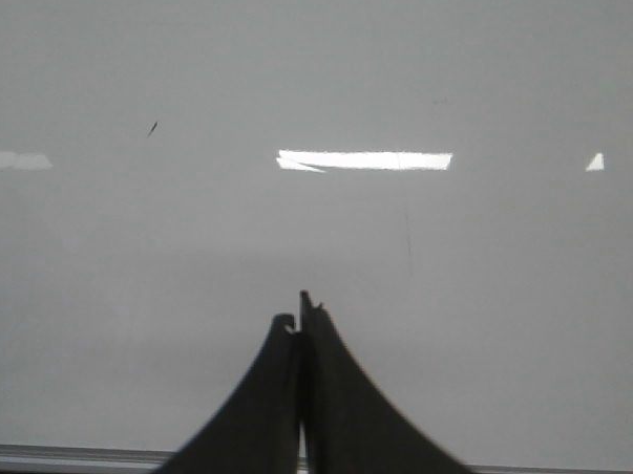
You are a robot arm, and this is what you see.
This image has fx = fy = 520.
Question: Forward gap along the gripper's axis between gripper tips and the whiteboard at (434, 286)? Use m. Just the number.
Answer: 0.206

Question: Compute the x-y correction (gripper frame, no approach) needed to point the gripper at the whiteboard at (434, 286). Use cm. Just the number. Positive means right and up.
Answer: (8.8, -9.7)

